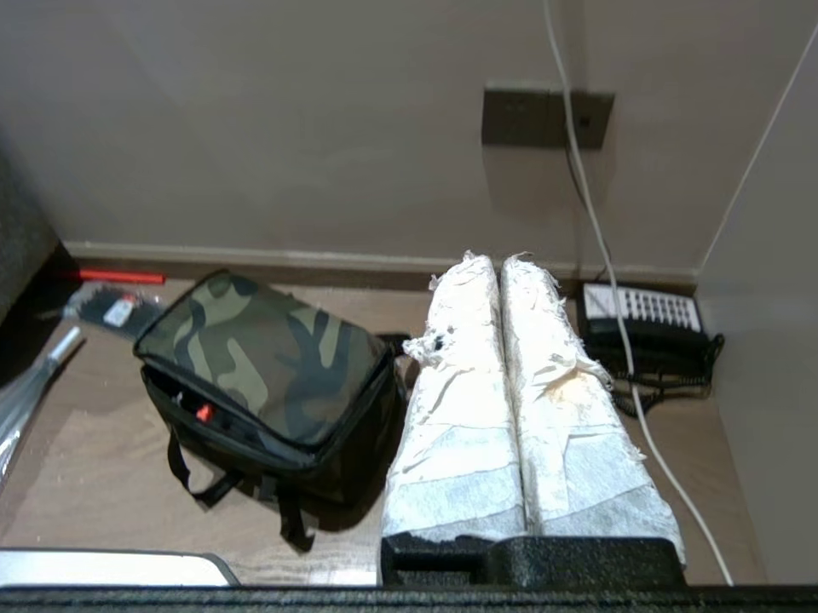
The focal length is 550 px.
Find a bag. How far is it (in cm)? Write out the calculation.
Pixel: (274, 388)
Edges: (144, 364), (383, 456)
Size in pixels = sqrt((383 - 144)**2 + (456 - 364)**2) = 256 px
Real size ~ 34.9 cm
Depth = focal length * real size / size in pixels = 550 * 34.9 / 256 = 75.0 cm
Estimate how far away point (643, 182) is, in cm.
85.3
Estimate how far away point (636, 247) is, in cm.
95.8
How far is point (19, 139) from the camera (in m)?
0.846
